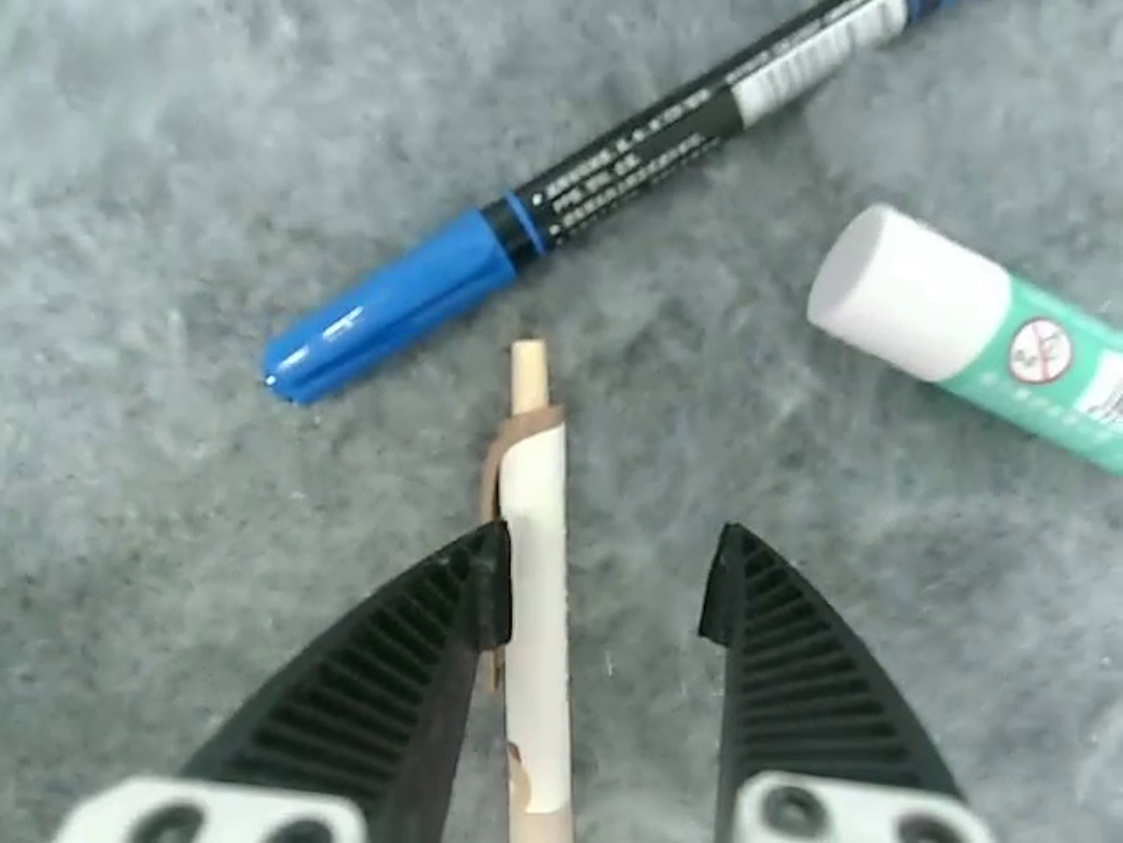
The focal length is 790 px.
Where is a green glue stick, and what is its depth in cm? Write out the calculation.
Position in the image: (902, 294)
Edges: (959, 396), (1017, 278)
Span in pixels = sqrt((1017 - 959)**2 + (396 - 278)**2) = 131 px
True span ~ 1.9 cm
Depth = focal length * true span / span in pixels = 790 * 1.9 / 131 = 11.5 cm
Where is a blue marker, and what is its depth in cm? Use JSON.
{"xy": [485, 246], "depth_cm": 11.7}
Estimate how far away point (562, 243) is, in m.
0.12
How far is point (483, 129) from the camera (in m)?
0.12
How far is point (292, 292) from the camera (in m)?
0.13
